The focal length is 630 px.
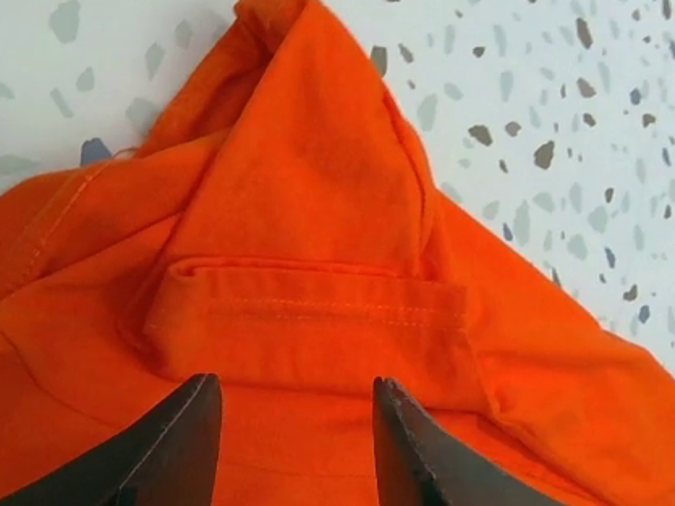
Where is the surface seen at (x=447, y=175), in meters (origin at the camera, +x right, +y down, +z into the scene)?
(0.057, -0.040, 0.333)

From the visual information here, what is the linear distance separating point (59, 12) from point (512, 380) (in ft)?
0.868

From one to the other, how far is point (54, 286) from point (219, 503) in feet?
0.329

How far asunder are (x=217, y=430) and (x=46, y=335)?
8.5 cm

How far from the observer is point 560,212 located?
393mm

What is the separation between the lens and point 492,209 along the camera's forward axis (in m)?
0.354

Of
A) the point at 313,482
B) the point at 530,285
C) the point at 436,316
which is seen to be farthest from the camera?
the point at 530,285

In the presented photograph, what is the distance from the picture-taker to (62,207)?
191 mm

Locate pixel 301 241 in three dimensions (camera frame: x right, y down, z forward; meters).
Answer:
(-0.014, -0.004, 0.245)

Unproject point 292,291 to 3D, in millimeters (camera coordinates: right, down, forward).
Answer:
(-18, 15, 244)

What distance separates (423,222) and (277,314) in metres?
0.078

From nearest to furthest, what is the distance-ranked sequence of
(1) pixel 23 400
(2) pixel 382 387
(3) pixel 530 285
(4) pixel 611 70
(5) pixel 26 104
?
(2) pixel 382 387 < (1) pixel 23 400 < (5) pixel 26 104 < (3) pixel 530 285 < (4) pixel 611 70

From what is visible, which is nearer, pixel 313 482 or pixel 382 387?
pixel 382 387

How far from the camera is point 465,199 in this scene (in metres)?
0.341

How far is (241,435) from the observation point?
23.7 cm

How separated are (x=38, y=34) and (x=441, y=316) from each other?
0.623 feet

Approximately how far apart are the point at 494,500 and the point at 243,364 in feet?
0.546

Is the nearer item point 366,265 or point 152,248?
point 152,248

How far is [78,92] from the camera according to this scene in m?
0.223

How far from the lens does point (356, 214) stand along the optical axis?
256 mm

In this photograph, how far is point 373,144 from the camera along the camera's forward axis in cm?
24.8

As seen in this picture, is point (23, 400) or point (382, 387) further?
point (23, 400)

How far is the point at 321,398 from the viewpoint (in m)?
0.258
